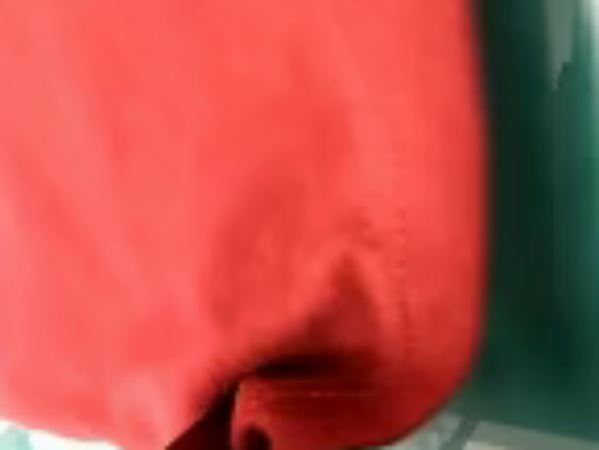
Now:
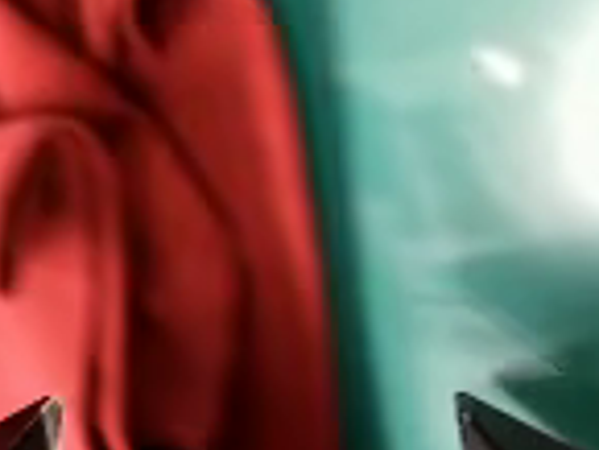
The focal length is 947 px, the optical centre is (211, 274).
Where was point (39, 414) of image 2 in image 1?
on the gripper
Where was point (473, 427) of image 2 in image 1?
on the gripper
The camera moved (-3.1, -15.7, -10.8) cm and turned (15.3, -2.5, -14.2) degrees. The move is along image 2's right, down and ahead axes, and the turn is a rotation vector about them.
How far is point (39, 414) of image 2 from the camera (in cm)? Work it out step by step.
Same point in image 1: it moves with the camera, so can't triangulate
Depth by eye ≈ 15.5 cm
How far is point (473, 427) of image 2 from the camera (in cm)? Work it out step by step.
Same point in image 1: it moves with the camera, so can't triangulate
Depth by eye ≈ 15.8 cm
